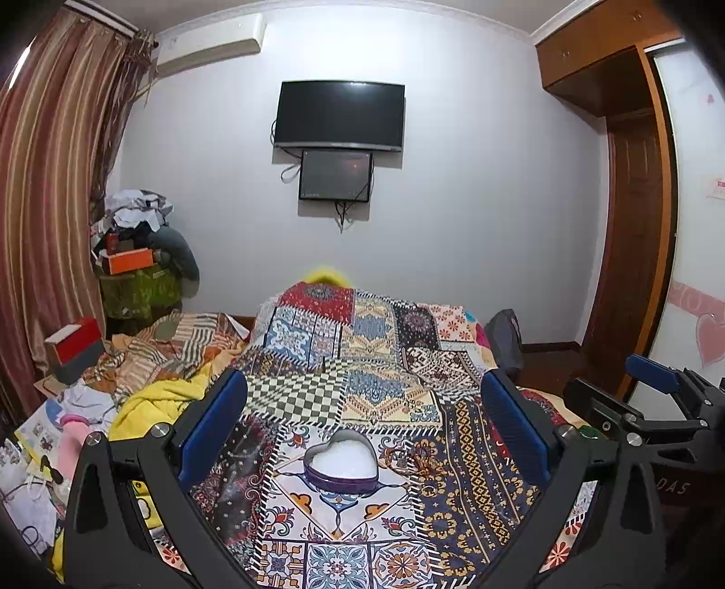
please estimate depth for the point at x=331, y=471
It's about 30.8 cm away.
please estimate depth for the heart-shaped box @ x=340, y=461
It's about 32.7 cm away.
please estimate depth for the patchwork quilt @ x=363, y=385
It's about 50.4 cm away.
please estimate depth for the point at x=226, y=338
It's about 101.9 cm away.
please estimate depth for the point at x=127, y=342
It's about 75.0 cm away.
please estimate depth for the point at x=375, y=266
It's about 167.5 cm away.
